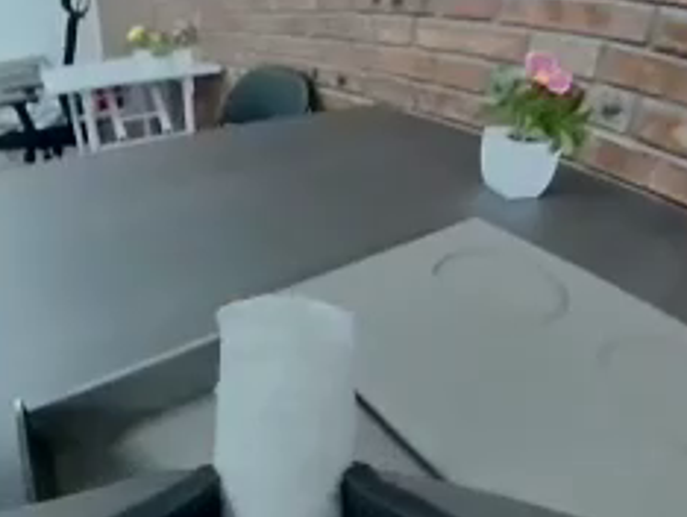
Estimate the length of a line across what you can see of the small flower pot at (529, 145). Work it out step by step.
Actual size ≈ 8.4 cm
Edges: (480, 153), (550, 178)
Apparent size = √((550 − 480)² + (178 − 153)²) = 74 px
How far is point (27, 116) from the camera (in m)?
1.911
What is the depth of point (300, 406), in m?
0.097
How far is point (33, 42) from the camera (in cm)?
310.9
